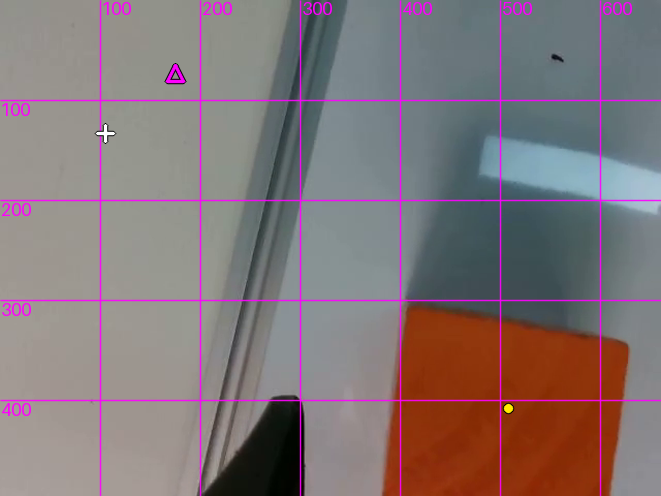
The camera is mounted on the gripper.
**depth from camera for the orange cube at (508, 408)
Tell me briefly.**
Approximately 15.0 centimetres.

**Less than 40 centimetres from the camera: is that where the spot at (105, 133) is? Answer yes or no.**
Yes.

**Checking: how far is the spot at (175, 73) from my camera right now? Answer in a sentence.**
Its depth is about 21.6 centimetres.

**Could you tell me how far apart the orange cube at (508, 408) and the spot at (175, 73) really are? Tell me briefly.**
Just about 15.1 centimetres.

